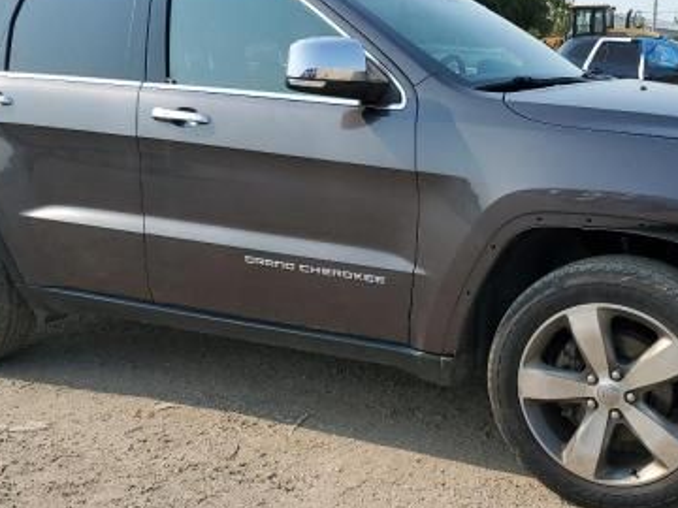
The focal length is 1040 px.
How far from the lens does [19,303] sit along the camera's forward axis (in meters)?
4.65

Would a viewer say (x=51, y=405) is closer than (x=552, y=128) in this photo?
No

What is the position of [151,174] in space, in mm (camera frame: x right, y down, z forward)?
(-713, -305, 4014)

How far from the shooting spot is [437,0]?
14.1 feet

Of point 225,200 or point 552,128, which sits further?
point 225,200

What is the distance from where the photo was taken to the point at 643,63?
16643 millimetres

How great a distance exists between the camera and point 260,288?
3.82 meters

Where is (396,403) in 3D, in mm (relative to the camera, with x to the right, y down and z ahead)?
(240, 623, 4303)

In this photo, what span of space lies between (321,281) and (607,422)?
110cm

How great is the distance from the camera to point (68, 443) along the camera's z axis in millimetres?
3965

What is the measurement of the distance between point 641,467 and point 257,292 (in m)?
1.49

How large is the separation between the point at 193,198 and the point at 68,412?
1.08m

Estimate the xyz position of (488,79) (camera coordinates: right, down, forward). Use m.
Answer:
(0.54, -0.62, 3.71)

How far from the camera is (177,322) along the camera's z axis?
4.12m

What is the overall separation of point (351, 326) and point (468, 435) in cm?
71

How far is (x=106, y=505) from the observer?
343 centimetres

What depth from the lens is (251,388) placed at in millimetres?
4502

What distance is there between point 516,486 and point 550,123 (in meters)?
1.24

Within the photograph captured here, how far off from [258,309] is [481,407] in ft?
3.51

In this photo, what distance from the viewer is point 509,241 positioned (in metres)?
3.31
